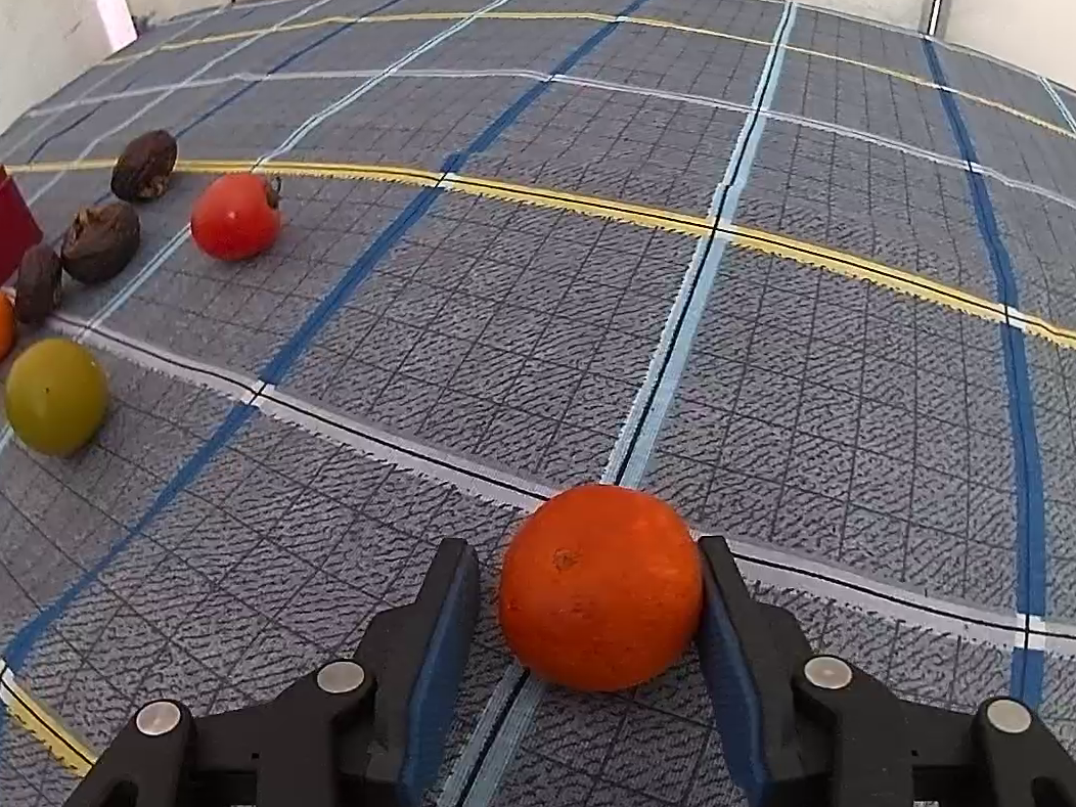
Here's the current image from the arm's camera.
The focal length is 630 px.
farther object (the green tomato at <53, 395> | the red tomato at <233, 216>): red tomato
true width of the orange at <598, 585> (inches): 1.4
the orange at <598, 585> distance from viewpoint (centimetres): 9.9
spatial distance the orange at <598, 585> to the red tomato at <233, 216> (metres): 0.179
